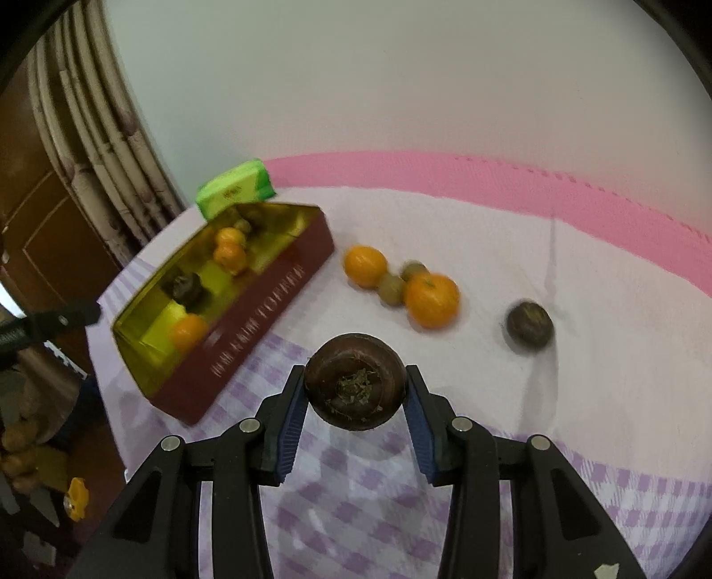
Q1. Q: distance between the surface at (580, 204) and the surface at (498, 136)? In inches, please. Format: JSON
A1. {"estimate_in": 6.6}

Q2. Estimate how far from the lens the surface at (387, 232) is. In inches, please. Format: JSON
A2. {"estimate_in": 11.4}

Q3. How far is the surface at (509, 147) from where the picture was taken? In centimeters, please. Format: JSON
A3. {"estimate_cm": 33.1}

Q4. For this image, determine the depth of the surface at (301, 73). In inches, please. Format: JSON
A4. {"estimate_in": 15.4}

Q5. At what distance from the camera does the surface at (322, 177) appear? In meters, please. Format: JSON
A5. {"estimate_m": 0.437}

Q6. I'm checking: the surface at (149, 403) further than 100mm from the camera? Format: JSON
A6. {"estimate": true}

